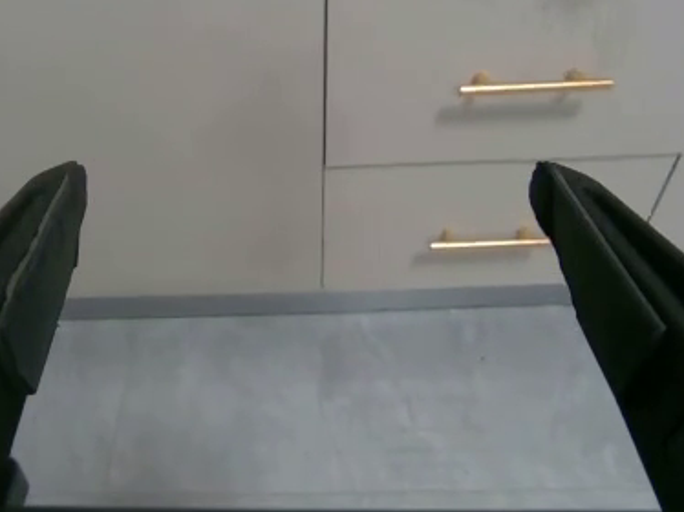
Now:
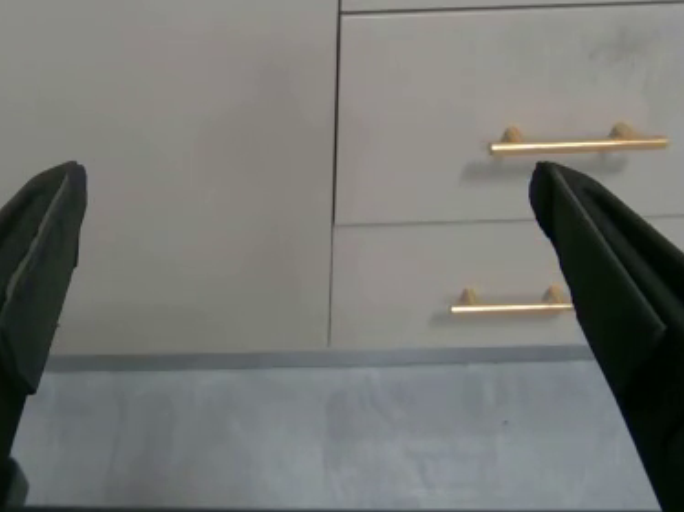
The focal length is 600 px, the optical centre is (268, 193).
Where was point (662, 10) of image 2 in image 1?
out of view
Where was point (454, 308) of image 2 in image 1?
[433, 244]
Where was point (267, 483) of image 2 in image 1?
[267, 412]
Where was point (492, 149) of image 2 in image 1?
[462, 90]
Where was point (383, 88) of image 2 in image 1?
[365, 37]
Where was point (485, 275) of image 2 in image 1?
[461, 216]
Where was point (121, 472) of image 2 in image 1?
[134, 405]
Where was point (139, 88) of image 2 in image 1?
[154, 39]
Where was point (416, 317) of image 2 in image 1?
[400, 258]
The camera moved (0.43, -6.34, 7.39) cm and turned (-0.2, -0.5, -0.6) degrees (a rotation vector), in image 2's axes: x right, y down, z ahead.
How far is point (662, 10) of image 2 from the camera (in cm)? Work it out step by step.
Match in image 1: out of view, so can't triangulate
Depth ≈ 45.5 cm
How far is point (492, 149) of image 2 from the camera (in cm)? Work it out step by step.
Match in image 1: (462, 90)
Lens distortion: small
With the camera's turn undone = (462, 90) rotated by (0.2, 0.5, 0.6) degrees = (469, 90)
Shift in y = 90 - 149 = -59 px
Pixels from centre = 90 - 193 = -103 px
Depth = (focal length * move down - pixels from centre * move ahead) / shift = (600 * (-6.34) - (-103) * 7.39) / (-59) = (-3804 - (-761.17)) / (-59) = -3042.83 / (-59) = 51.6 cm
